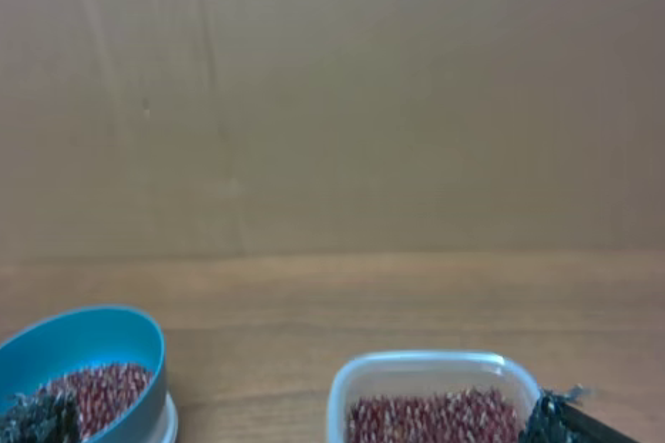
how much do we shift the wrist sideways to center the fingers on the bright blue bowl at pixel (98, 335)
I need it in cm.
Left by 19.9 centimeters
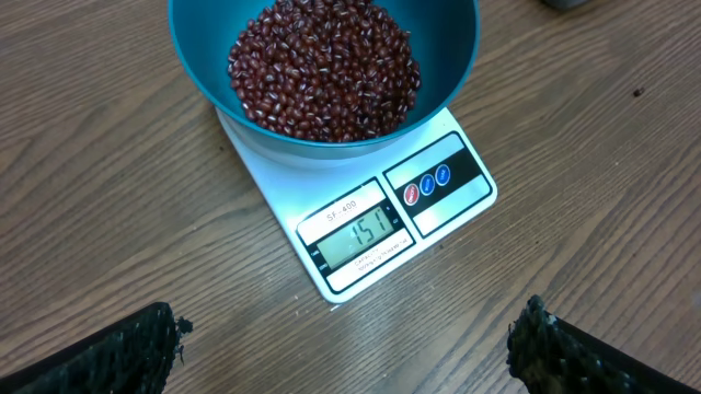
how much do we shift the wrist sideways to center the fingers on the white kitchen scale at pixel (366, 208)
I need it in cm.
Right by 1.0 centimeters
